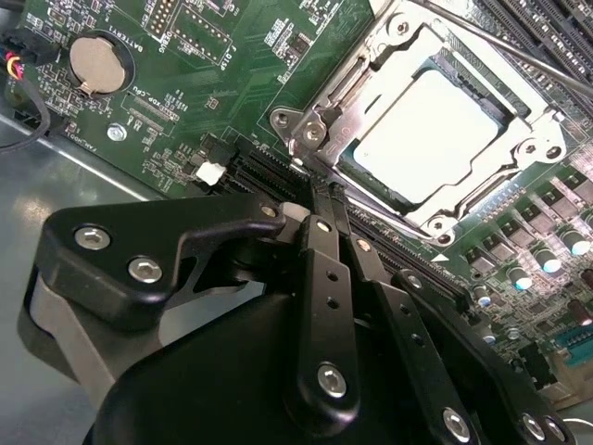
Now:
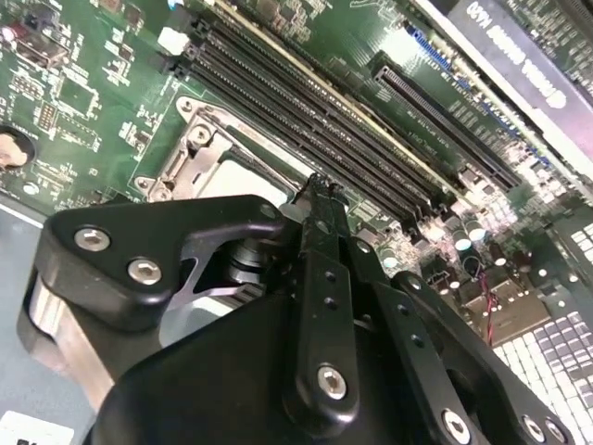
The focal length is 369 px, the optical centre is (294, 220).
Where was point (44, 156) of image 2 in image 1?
[146, 79]
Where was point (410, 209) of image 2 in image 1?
out of view
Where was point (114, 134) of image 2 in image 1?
[257, 40]
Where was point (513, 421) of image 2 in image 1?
on the gripper
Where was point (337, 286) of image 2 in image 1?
on the gripper
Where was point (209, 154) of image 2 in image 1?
[404, 63]
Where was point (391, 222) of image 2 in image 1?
out of view
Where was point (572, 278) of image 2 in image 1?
out of view
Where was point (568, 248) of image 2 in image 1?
out of view
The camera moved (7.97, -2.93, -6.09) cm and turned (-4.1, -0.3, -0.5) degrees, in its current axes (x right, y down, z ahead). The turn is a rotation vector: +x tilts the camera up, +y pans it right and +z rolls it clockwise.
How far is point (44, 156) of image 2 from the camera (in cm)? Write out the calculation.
In image 1: (146, 79)
Lens distortion: small
With the camera's turn undone = (146, 79) rotated by (4.1, 0.3, 0.5) degrees = (145, 47)
Shift in y = 47 - 156 = -109 px
Pixels from centre = 47 - 220 = -173 px
Depth = (focal length · move down - pixels from centre · move ahead) / shift = (369 · (-2.93) - (-173) · (-6.09)) / (-109) = (-1081.17 - 1053.57) / (-109) = -2134.74 / (-109) = 19.6 cm
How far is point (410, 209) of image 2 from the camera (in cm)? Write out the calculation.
In image 1: out of view, so can't triangulate
Estimated depth ≈ 19.6 cm
